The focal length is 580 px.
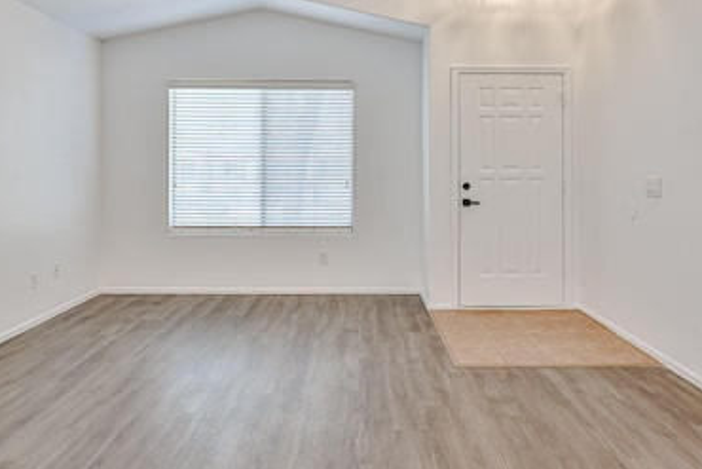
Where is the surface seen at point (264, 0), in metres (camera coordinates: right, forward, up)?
(-0.77, 4.98, 2.09)

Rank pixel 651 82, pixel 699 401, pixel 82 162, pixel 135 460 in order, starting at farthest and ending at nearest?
1. pixel 82 162
2. pixel 651 82
3. pixel 699 401
4. pixel 135 460

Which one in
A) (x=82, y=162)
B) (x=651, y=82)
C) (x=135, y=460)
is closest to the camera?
(x=135, y=460)

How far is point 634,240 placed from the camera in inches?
153

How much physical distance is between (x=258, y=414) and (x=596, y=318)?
9.42 ft

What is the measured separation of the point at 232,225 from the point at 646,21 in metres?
3.85

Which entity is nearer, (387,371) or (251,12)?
(387,371)

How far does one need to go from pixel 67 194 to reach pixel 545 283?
4098 mm

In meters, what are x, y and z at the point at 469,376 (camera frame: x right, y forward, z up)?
(0.68, 3.40, -0.80)

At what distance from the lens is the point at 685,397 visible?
3.07 m

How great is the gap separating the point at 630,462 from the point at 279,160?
3959mm

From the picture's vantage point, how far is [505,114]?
4793mm

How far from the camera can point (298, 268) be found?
5.59 meters

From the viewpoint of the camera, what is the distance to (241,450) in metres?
2.54

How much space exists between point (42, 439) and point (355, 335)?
83.2 inches

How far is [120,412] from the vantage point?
2.93m

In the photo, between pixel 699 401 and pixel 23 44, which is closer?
pixel 699 401

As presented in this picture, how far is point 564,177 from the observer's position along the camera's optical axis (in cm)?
484

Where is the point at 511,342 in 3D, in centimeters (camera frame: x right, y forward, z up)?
(109, 402, -72)

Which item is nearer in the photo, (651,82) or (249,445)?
(249,445)

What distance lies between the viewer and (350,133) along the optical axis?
5.49 meters

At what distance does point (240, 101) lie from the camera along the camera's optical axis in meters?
5.48

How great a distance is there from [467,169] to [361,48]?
162 cm
